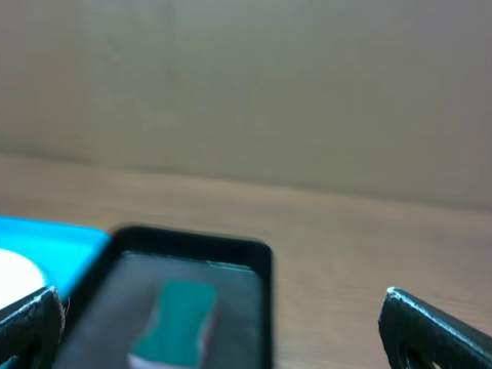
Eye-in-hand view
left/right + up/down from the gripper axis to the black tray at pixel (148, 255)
To line the gripper up with the black tray at pixel (148, 255) in its own frame, it should move 8.9 cm to the left and 17.7 cm down.
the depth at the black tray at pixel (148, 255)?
The depth is 40.5 cm.
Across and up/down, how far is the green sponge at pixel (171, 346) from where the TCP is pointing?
About 3.8 cm to the left and 15.3 cm down.
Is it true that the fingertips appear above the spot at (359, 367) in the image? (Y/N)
Y.
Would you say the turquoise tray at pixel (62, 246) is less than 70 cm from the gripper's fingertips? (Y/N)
Y
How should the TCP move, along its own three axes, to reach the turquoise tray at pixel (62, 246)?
Using the gripper's own axes, the move from the fingertips to the turquoise tray at pixel (62, 246) is 19.7 cm to the left, 17.1 cm down and 26.8 cm forward.
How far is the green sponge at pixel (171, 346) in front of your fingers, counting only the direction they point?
11.1 cm or so.
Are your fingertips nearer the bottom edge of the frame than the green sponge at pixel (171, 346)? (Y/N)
N.
